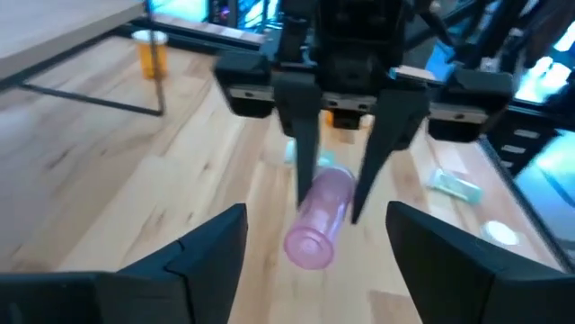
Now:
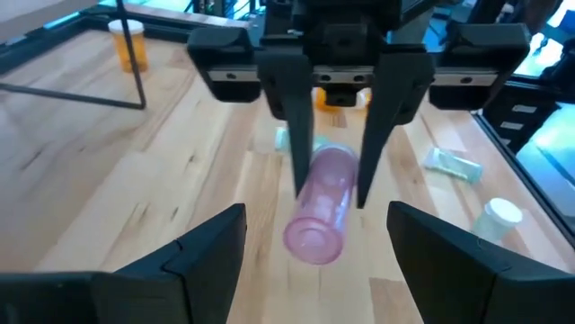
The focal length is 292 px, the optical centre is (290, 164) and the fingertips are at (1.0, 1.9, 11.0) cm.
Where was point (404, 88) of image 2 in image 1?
[401, 120]
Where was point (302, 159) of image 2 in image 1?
[305, 176]
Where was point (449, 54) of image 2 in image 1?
[446, 91]
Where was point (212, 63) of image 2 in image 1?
[233, 82]
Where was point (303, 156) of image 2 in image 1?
[306, 173]
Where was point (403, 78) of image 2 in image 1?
[400, 112]
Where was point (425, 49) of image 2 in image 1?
[423, 86]
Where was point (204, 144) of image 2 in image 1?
[218, 153]
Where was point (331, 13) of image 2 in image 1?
[342, 50]
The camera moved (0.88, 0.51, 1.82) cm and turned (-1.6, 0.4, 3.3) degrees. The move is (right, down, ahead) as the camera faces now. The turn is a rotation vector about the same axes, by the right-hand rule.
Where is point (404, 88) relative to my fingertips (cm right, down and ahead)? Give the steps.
Match in image 1: (401, 120)
Lens distortion: small
Corrected for the turn = (401, 120) rotated by (1.6, -0.4, -3.3) degrees = (396, 105)
Parallax in y = 105 − 88 = 17 px
Pixels from centre = 105 − 164 = -59 px
Depth = (focal length × move down − pixels from centre × move ahead) / parallax = (292 × 0.51 − (-59) × 1.82) / 17 = (148.92 − (-107.38)) / 17 = 256.3 / 17 = 15.1 cm
Right of the camera = (x − centre x) × depth / focal length = (404 − 290) × 15.1 / 292 = 5.9 cm
Down from the camera = (y − centre y) × depth / focal length = (88 − 164) × 15.1 / 292 = -3.9 cm
Offset = (right, down, depth) − fingertips = (5.9, -3.9, 15.1) − (1.0, 1.9, 11.0) = (4.9, -5.8, 4.1) cm
If I closed now, would that point be between the fingertips? no
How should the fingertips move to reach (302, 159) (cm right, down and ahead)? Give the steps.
Match in image 1: (305, 176)
Lens distortion: small
Corrected for the turn = (305, 176) rotated by (1.6, -0.4, -3.3) degrees = (303, 167)
Parallax in y = 167 − 159 = 8 px, too small to triangulate
Depth ≈ 14.7 cm
Right of the camera = (x − centre x) × depth / focal length = (302 − 290) × 14.7 / 292 = 0.6 cm
Down from the camera = (y − centre y) × depth / focal length = (159 − 164) × 14.7 / 292 = -0.3 cm
Offset = (right, down, depth) − fingertips = (0.6, -0.3, 14.7) − (1.0, 1.9, 11.0) = (-0.4, -2.2, 3.7) cm
If I closed now, would that point be between the fingertips? no
